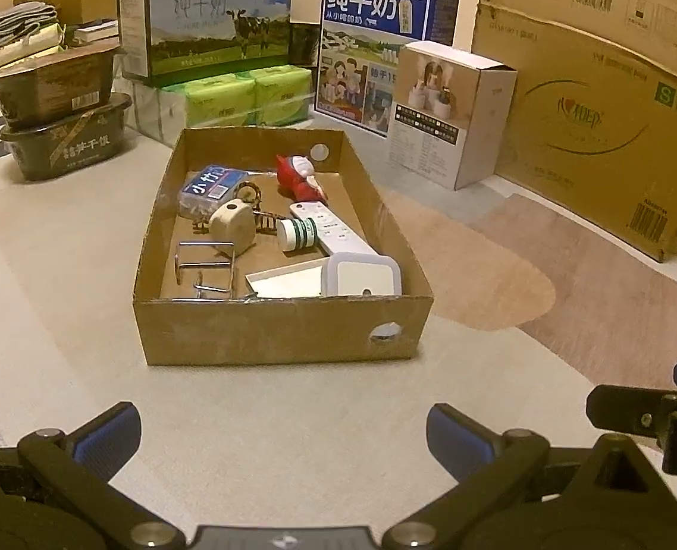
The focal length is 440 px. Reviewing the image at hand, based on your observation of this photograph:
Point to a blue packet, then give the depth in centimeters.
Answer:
[209, 187], 46.0 centimeters

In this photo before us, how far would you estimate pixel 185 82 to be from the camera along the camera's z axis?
0.594 meters

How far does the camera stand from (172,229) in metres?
0.427

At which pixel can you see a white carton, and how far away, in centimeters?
[451, 113], 55.5 centimeters

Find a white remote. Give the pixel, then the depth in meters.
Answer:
[332, 232], 0.445 meters

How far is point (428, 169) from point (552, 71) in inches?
9.81

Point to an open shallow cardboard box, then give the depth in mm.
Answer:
(271,333), 302 mm

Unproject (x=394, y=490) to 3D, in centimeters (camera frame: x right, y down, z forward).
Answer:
(3.9, 13.6, 25.9)

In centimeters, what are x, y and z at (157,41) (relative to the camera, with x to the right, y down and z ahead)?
(-24.5, -33.7, 52.9)

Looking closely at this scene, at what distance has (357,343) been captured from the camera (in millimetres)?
324

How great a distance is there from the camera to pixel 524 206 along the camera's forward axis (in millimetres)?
607

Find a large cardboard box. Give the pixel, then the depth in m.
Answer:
[599, 101], 0.518 m

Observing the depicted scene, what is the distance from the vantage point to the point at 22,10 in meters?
0.807

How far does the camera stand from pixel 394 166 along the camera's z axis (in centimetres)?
64.4

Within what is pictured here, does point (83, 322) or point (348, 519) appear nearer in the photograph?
point (348, 519)

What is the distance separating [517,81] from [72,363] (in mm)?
672

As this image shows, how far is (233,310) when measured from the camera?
28.4 centimetres

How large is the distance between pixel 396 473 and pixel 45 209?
0.493 meters

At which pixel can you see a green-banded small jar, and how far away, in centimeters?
[296,233], 42.0 centimeters

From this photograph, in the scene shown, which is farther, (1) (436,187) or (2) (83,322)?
(1) (436,187)

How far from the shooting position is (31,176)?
0.510 m

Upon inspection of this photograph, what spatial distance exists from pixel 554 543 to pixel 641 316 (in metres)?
0.512

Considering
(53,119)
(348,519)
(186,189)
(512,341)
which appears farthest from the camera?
(53,119)
